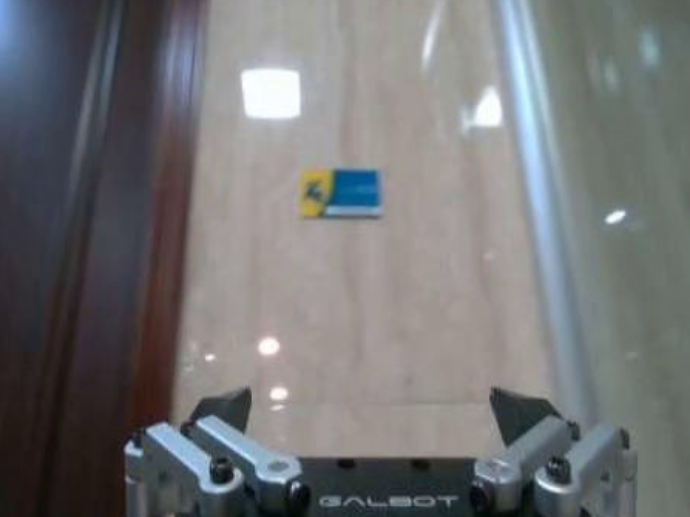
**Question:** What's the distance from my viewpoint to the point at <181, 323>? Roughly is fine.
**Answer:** Roughly 64 centimeters.

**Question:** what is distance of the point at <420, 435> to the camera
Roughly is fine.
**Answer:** Roughly 62 centimeters.

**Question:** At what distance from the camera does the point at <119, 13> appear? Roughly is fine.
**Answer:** Roughly 96 centimeters.

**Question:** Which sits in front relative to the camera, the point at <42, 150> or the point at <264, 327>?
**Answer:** The point at <264, 327>.

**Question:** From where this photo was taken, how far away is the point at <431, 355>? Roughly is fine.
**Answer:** Roughly 65 centimeters.

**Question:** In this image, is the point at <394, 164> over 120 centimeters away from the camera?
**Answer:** Nope.

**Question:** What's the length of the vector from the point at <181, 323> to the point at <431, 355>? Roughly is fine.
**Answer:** Roughly 32 centimeters.

